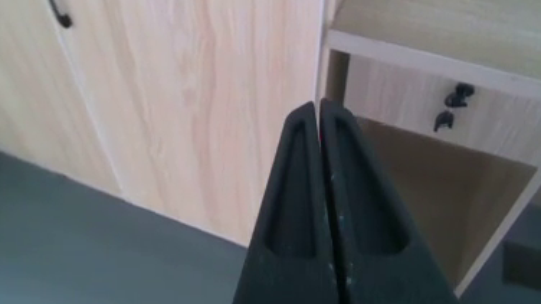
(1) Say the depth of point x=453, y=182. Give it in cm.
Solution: 97.5cm
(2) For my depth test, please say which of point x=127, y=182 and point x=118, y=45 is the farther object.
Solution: point x=127, y=182
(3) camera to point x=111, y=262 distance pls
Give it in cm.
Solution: 91.1cm
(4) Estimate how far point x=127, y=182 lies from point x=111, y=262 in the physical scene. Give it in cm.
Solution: 16.0cm
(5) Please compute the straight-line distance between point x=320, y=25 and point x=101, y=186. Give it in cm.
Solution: 62.1cm
